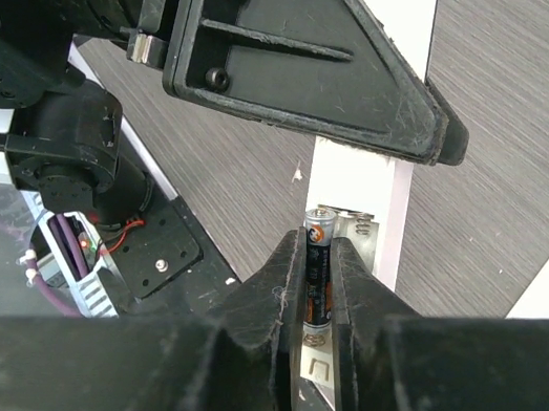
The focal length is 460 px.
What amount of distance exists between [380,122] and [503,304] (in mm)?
281

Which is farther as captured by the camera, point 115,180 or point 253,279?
point 115,180

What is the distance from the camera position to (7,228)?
0.48 metres

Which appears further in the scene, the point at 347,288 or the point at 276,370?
the point at 347,288

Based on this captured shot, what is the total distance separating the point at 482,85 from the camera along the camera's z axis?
42.3 centimetres

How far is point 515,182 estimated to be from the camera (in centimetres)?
37.7

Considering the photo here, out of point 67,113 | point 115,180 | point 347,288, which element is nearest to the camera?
point 347,288

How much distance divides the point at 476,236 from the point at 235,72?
0.29 m

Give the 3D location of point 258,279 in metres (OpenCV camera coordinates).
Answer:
(-0.003, 0.017, 0.104)

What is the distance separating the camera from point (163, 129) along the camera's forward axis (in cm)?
49.0

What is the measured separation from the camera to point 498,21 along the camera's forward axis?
1.473ft

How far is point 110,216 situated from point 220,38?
11.85 inches

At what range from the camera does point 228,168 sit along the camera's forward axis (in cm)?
45.3

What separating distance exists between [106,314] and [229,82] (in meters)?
0.32

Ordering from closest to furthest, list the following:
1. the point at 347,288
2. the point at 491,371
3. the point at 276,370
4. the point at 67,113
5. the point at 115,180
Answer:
the point at 491,371 < the point at 276,370 < the point at 347,288 < the point at 67,113 < the point at 115,180

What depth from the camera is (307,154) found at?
43.7 centimetres

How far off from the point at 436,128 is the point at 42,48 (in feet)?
0.66

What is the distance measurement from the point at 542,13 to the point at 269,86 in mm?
439

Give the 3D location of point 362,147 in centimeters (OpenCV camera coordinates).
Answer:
(2.6, -1.7, 13.3)

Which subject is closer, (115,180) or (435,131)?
(435,131)

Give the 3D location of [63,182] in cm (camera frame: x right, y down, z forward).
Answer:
(-14.8, -1.6, 33.8)

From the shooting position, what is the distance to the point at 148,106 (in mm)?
508

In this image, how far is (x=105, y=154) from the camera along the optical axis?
1.129ft
